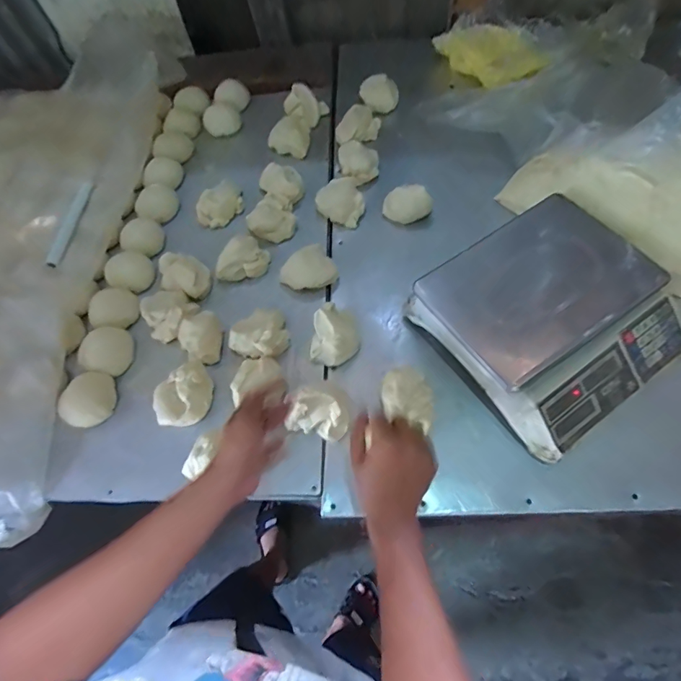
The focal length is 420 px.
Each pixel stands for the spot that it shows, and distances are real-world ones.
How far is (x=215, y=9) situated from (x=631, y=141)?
113.6 cm

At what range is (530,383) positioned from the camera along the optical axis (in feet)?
1.897

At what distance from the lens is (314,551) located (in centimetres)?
130.5

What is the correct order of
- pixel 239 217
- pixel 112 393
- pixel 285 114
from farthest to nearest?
pixel 285 114, pixel 239 217, pixel 112 393

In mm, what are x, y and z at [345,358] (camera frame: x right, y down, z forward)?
(8, 31, 710)

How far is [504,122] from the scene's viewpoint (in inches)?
31.73

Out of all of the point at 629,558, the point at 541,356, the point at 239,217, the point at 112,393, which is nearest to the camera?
the point at 541,356

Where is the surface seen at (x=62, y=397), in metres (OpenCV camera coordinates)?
(-0.485, 0.099, 0.724)

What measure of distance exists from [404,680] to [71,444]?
64.5cm

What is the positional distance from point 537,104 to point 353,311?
0.514m

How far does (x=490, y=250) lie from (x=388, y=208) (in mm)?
236

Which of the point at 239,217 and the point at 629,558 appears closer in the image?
the point at 239,217

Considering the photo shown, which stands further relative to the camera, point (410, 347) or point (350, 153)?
point (350, 153)

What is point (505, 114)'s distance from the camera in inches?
31.20

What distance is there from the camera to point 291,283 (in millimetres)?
776

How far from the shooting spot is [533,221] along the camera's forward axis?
0.690 m

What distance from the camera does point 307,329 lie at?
0.749m

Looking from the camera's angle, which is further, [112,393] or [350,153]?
[350,153]

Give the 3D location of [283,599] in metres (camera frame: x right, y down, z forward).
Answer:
(-0.172, 0.775, 1.243)

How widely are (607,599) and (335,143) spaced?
1414 millimetres

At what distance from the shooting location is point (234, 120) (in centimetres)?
105.5

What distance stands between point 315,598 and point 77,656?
1.008m

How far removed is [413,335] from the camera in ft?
2.369
